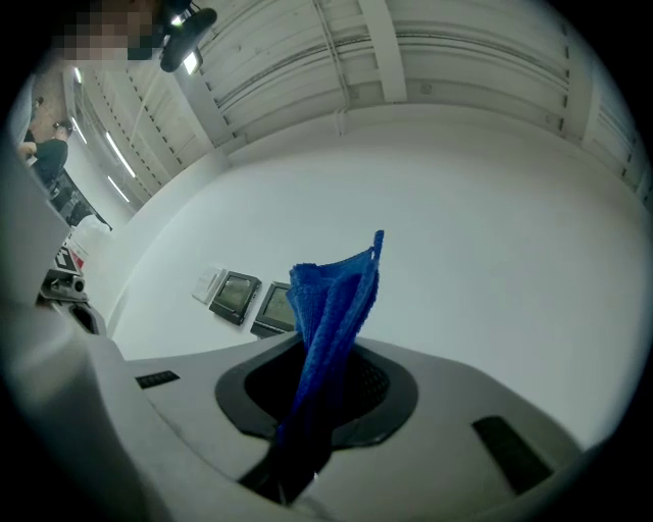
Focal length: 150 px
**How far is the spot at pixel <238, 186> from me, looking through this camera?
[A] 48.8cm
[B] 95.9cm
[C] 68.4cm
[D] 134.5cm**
[C]

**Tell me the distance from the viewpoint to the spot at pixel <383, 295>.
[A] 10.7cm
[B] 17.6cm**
[B]

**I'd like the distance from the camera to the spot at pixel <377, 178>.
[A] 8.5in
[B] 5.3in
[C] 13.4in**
[C]

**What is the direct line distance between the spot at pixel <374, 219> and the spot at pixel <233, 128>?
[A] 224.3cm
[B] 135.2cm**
[A]

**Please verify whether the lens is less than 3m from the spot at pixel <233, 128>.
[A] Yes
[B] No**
[A]

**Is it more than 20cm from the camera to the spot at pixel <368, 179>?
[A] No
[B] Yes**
[B]

